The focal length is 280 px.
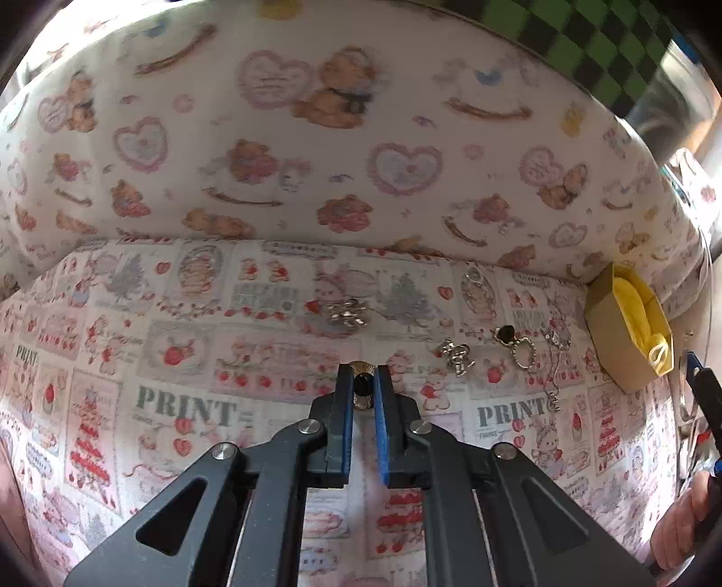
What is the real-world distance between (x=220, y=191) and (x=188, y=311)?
65mm

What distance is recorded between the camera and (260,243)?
6.17 inches

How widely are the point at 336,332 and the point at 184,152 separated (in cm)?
11.9

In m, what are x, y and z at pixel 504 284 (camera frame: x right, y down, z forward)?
(0.106, -0.013, 0.183)

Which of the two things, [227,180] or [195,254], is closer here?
[227,180]

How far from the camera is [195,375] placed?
0.112 m

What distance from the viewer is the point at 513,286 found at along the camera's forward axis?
0.184m

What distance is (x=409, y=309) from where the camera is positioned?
0.516 ft

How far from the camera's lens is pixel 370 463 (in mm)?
111

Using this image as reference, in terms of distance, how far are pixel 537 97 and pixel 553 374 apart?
0.169 meters

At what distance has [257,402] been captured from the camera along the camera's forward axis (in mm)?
113

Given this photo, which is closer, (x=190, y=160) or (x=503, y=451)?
(x=503, y=451)

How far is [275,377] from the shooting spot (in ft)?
0.398

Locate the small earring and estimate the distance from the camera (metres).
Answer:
(361,387), 0.119 metres

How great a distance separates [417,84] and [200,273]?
145 mm

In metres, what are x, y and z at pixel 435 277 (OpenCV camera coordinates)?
(0.049, -0.016, 0.172)

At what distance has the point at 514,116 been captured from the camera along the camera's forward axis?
0.290 ft

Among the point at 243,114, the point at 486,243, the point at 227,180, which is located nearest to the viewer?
the point at 243,114
